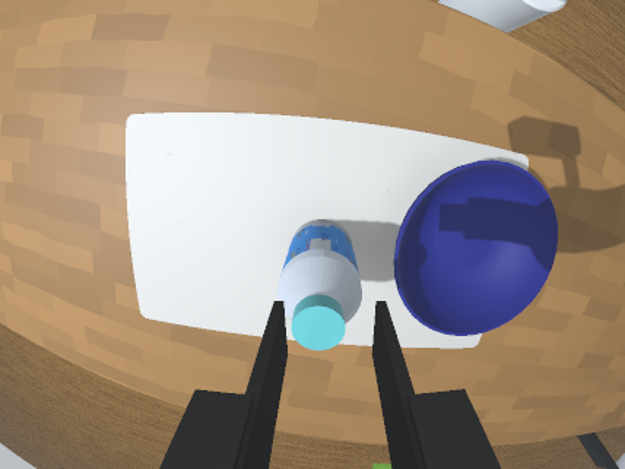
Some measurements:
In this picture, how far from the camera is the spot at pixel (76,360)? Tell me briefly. Depth: 14.4 inches.
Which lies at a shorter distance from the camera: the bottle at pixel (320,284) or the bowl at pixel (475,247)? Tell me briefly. The bottle, it seems.
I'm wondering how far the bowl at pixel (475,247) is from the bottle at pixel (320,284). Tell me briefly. About 7.0 inches apart.
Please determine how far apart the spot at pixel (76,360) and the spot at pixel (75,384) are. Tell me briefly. It comes to 81.1 inches.
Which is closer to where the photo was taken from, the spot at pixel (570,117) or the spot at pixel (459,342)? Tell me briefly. the spot at pixel (570,117)
